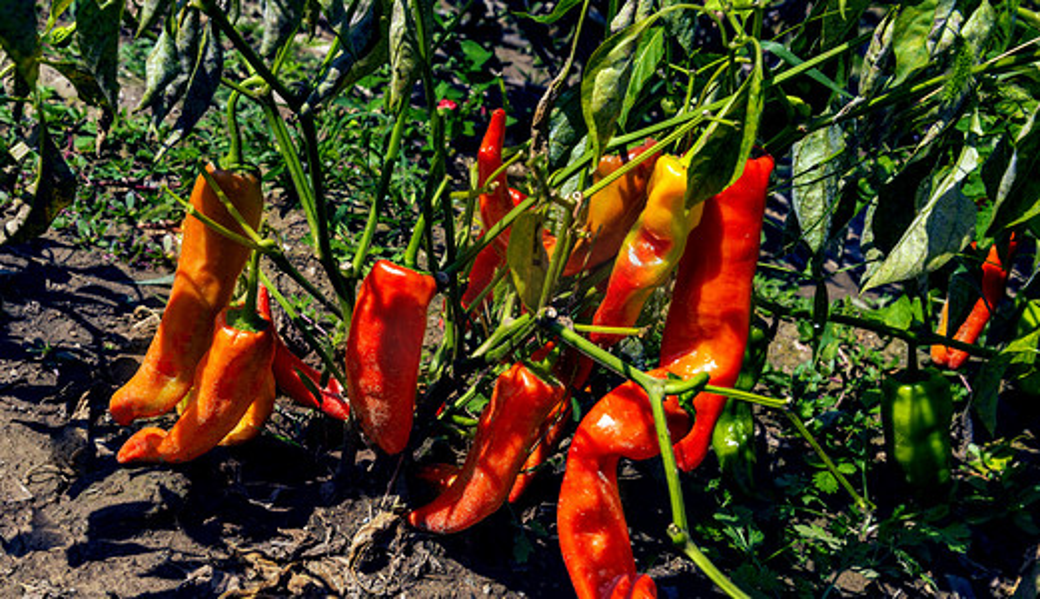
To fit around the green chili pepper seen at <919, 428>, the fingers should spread 1.7 inches.
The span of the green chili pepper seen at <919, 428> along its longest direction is 3.0 inches.
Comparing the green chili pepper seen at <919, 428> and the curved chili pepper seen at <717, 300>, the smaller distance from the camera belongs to the curved chili pepper.
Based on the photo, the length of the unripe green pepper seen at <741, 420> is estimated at 4.0 inches.
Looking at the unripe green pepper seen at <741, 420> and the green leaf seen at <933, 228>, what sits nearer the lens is the green leaf.
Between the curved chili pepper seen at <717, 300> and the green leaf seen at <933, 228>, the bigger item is the curved chili pepper.
